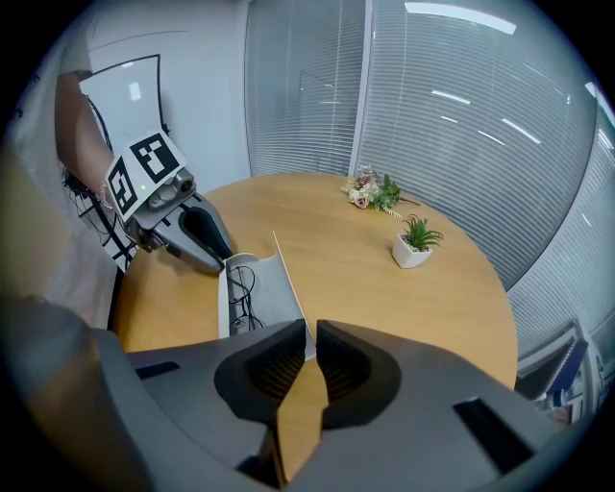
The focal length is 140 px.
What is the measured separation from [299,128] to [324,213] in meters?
0.855

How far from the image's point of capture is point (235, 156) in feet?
3.974

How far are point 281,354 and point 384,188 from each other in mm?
487

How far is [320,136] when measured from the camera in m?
0.777

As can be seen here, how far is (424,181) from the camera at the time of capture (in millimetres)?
540

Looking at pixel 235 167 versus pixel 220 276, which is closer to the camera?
pixel 220 276

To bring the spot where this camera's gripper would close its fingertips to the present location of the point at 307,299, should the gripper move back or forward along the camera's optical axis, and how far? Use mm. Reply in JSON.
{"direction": "forward", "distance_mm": 83}

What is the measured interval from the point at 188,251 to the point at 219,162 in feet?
4.692

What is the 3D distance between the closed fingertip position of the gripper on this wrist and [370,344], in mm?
58

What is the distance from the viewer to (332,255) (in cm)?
25.9

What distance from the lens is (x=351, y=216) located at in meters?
0.374

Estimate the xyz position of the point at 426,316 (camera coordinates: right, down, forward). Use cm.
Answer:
(17.4, 10.6, 16.8)

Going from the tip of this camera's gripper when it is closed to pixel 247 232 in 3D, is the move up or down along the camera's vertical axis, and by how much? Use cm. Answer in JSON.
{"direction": "up", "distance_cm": 8.2}

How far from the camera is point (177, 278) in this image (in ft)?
0.625

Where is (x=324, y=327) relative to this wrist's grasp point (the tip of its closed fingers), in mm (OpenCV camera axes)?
(18, 4, -13)

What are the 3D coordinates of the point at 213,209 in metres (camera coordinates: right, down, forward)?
(-0.157, -0.059, 0.211)

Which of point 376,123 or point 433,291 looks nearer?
point 433,291

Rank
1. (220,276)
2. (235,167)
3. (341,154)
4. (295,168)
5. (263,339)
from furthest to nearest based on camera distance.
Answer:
(235,167) > (295,168) > (341,154) > (220,276) > (263,339)

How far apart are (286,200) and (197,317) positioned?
1.226 feet

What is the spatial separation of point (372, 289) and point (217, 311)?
0.221m

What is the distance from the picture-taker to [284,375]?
2.84 inches

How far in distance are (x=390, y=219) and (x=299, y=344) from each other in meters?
0.405

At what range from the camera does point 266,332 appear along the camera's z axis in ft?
0.268

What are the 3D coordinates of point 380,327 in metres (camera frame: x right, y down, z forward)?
(0.091, 0.105, 0.161)

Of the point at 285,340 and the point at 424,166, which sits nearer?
the point at 285,340

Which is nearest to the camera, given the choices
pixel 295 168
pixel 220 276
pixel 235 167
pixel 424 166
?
pixel 220 276

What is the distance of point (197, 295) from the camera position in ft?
0.574
